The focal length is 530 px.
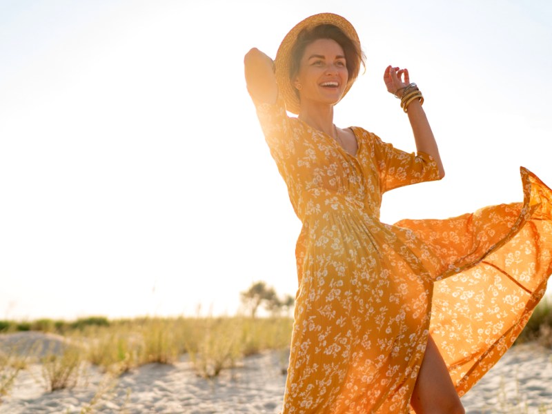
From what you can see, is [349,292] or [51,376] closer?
[349,292]

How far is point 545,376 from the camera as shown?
571 centimetres

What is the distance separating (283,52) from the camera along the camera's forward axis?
2.80 meters

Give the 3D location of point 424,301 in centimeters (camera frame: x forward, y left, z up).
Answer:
(224, -63, -40)

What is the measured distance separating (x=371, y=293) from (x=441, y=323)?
0.68 m

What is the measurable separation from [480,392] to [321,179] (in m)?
4.13

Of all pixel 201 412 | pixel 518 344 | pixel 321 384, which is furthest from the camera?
pixel 518 344

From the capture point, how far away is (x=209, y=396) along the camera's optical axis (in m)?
5.25

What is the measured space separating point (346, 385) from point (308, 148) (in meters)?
1.07

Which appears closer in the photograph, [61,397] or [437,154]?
[437,154]

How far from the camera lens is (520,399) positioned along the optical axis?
190 inches

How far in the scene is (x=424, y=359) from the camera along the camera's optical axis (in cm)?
218

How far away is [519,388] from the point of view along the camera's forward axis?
530 centimetres

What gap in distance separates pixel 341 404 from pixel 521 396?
355 cm

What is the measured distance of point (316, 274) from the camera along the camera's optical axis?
2238 millimetres

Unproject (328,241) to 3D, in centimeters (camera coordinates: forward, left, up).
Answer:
(229, -23, -15)

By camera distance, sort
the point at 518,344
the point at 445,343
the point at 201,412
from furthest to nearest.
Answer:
the point at 518,344
the point at 201,412
the point at 445,343

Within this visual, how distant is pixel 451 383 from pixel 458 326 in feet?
1.97

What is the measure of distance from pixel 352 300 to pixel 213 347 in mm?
4657

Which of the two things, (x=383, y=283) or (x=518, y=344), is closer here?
(x=383, y=283)

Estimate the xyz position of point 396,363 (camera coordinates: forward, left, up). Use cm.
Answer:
(218, -50, -65)

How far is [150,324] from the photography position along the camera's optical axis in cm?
719

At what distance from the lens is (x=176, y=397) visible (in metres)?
5.12
